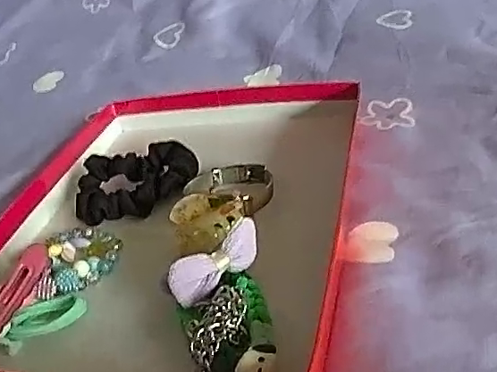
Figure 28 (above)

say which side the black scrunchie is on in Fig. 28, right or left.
Left.
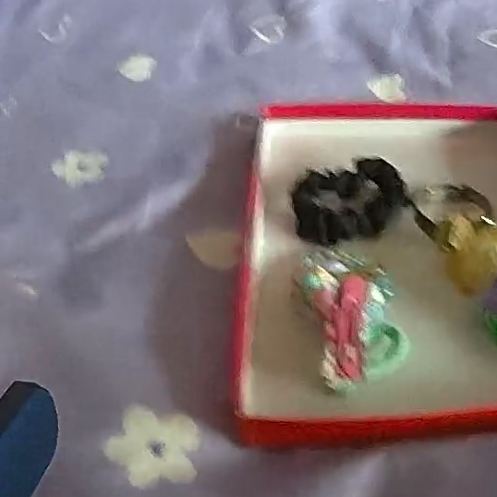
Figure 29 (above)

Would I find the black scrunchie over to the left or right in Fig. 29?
Right.
